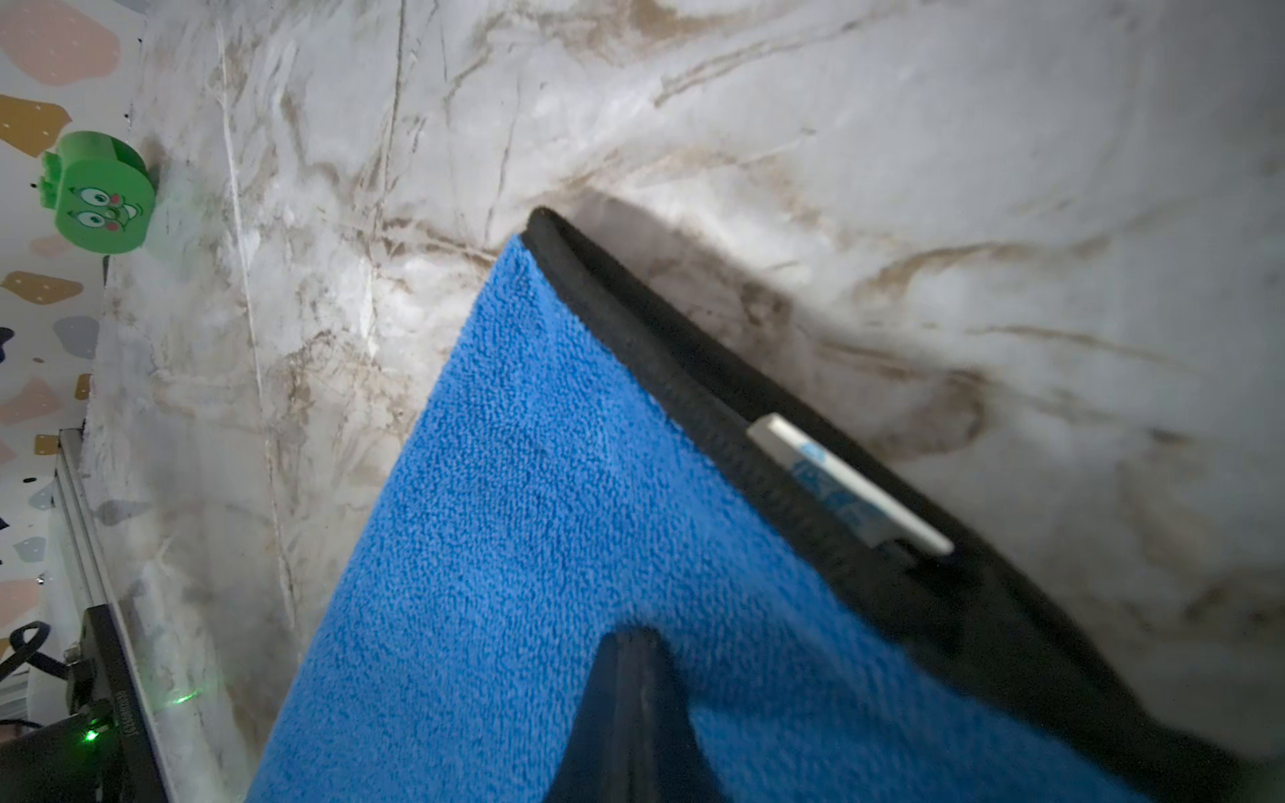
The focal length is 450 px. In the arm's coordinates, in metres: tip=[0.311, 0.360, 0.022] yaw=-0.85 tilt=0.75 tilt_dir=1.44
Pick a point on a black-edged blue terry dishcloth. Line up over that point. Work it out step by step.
Black-edged blue terry dishcloth: at (557, 557)
Where the gripper would land: (646, 646)
Gap right in the picture ~ -0.020 m
Gap up in the picture ~ 0.017 m
Picture right, in the arm's axes = (cos(yaw), sin(yaw)) = (cos(-0.85), sin(-0.85)) = (0.660, -0.751)
Picture up, in the arm's axes = (-sin(yaw), cos(yaw)) = (0.751, 0.660)
Move = gap right * picture right + gap up * picture up = -0.020 * (0.660, -0.751) + 0.017 * (0.751, 0.660) = (0.000, 0.026) m
New position = tip + move = (0.311, 0.360) + (0.000, 0.026) = (0.311, 0.386) m
Distance to move = sqrt(0.000**2 + 0.026**2) = 0.026 m
Lined up already (within 0.02 m)? 0.026 >= 0.02, so no
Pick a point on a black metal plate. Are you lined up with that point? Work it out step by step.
Black metal plate: at (118, 684)
Where the gripper would land: (646, 646)
Gap right in the picture ~ -0.385 m
Gap up in the picture ~ -0.110 m
Picture right, in the arm's axes = (cos(yaw), sin(yaw)) = (cos(-0.85), sin(-0.85)) = (0.660, -0.751)
Picture up, in the arm's axes = (-sin(yaw), cos(yaw)) = (0.751, 0.660)
Move = gap right * picture right + gap up * picture up = -0.385 * (0.660, -0.751) + (-0.110) * (0.751, 0.660) = (-0.337, 0.217) m
New position = tip + move = (0.311, 0.360) + (-0.337, 0.217) = (-0.026, 0.577) m
Distance to move = sqrt((-0.337)**2 + 0.217**2) = 0.401 m
Lined up (within 0.02 m)? 0.401 >= 0.02, so no
